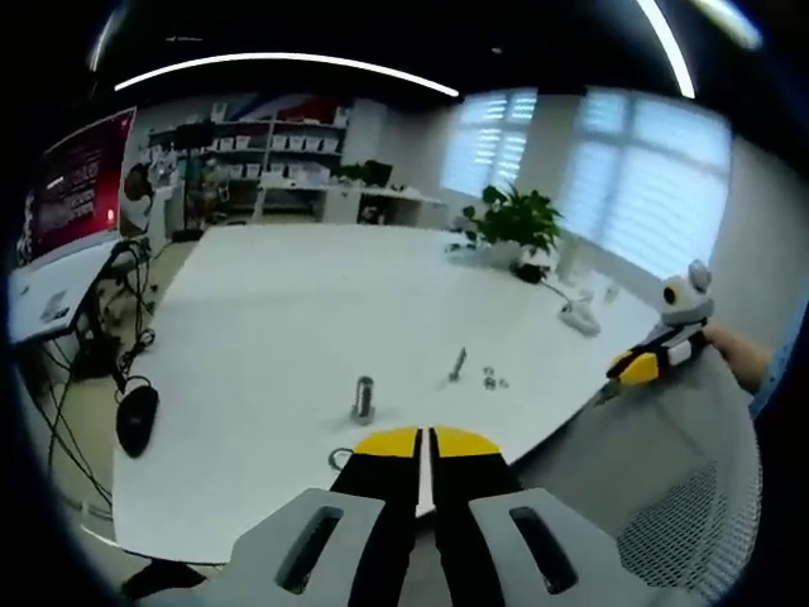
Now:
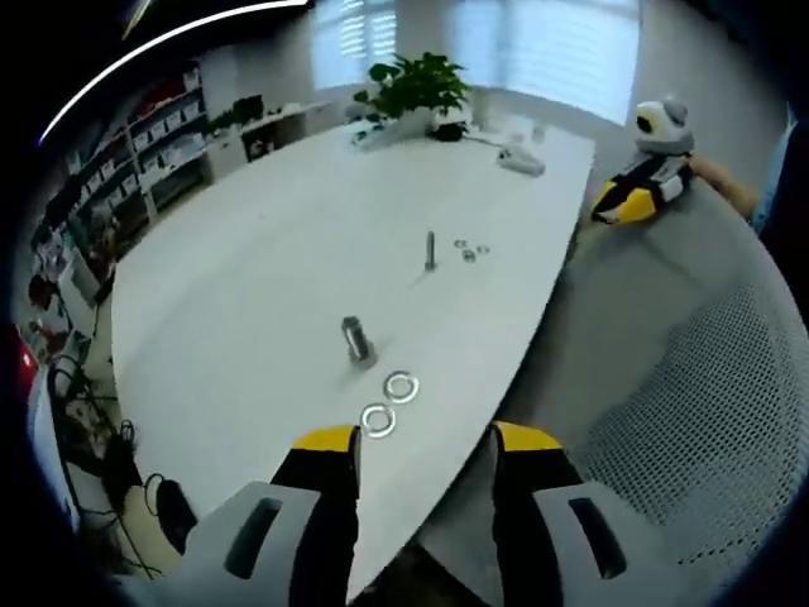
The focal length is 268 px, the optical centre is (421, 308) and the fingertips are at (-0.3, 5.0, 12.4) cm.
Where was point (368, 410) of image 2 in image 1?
[339, 451]
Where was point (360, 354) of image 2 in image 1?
[362, 411]
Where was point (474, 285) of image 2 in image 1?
[483, 407]
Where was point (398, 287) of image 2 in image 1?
[419, 382]
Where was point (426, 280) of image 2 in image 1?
[446, 387]
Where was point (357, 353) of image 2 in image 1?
[359, 408]
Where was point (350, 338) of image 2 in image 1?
[360, 393]
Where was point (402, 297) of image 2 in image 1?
[417, 389]
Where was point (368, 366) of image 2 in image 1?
[363, 423]
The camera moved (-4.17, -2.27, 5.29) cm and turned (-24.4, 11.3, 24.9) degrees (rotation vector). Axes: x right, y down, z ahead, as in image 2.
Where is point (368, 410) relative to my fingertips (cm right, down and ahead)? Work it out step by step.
Match in image 1: (339, 451)
Lens distortion: too large to triangulate
Depth: about 25.8 cm
Right of the camera: about -5.4 cm
Down from the camera: about 10.5 cm
Offset = (right, down, depth) - fingertips = (-5.4, 10.5, 25.8) - (-0.3, 5.0, 12.4) = (-5.1, 5.5, 13.4) cm
Between the fingers? no
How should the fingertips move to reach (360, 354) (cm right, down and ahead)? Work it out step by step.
Match in image 1: (362, 411)
Lens distortion: too large to triangulate
Depth: about 27.4 cm
Right of the camera: about -6.3 cm
Down from the camera: about 4.9 cm
Offset = (right, down, depth) - fingertips = (-6.3, 4.9, 27.4) - (-0.3, 5.0, 12.4) = (-6.0, -0.1, 15.0) cm
Between the fingers? no
